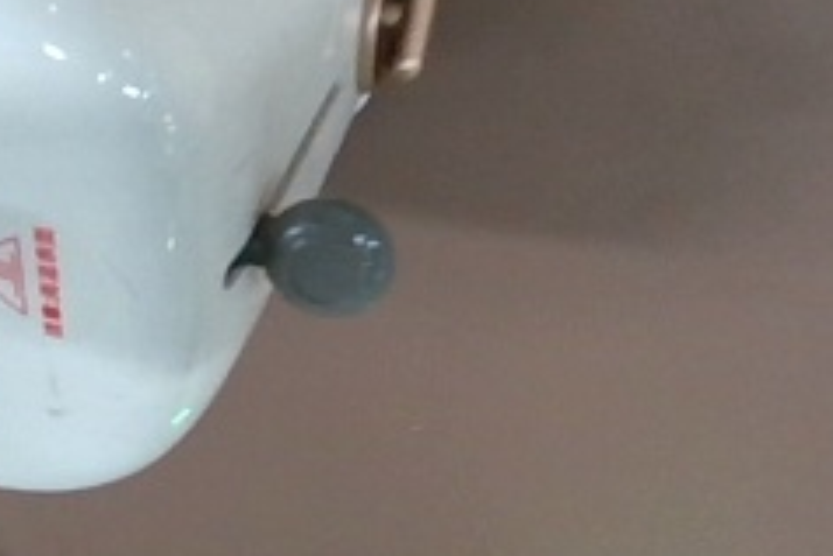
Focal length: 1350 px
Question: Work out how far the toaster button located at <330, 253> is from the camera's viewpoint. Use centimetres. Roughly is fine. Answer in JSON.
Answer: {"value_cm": 24}

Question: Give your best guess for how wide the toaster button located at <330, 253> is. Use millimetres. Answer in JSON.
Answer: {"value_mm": 26}

